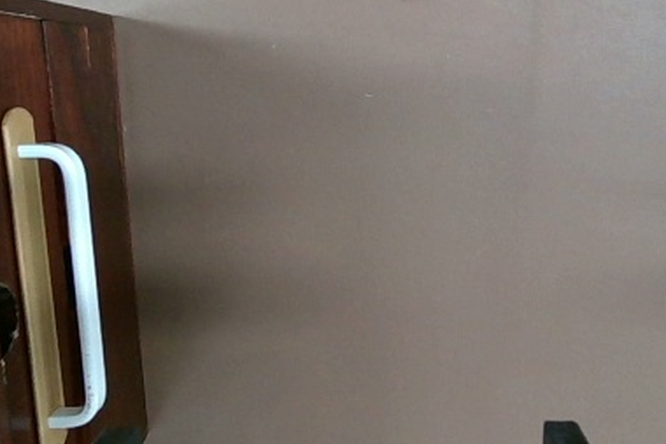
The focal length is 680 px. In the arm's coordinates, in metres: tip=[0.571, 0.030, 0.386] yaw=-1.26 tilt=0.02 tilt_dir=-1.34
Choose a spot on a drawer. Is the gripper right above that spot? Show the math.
Drawer: at (60, 237)
Spot straight below the gripper: (363, 171)
Gap right in the image ≈ -0.184 m
Gap up in the image ≈ -0.021 m
Image right, in the arm's axes = (cos(yaw), sin(yaw)) = (cos(-1.26), sin(-1.26)) = (0.306, -0.952)
Image up, in the arm's axes = (-sin(yaw), cos(yaw)) = (0.952, 0.306)
Move = gap right × image right + gap up × image up = -0.184 × (0.306, -0.952) + (-0.021) × (0.952, 0.306) = (-0.076, 0.169) m
Target = tip + move = (0.571, 0.030) + (-0.076, 0.169) = (0.495, 0.199) m
Distance to move = √((-0.076)² + 0.169²) = 0.185 m
Lined up (within 0.02 m)? 0.185 ≥ 0.02, so no
